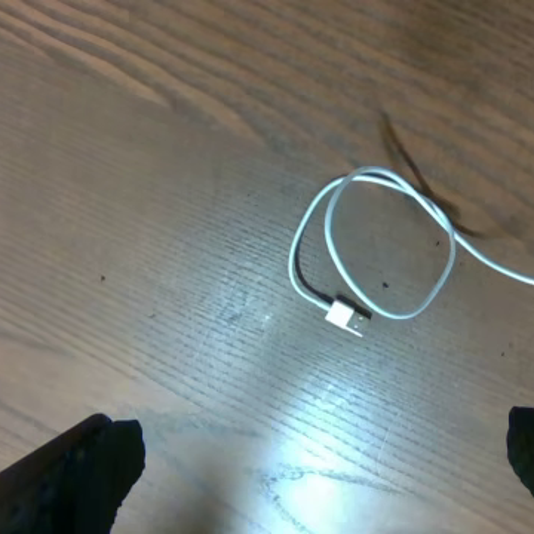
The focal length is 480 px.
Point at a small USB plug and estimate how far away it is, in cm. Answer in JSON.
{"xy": [343, 316], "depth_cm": 29.2}
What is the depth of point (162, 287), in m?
0.31
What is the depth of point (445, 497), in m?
0.32
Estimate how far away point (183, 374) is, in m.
0.32
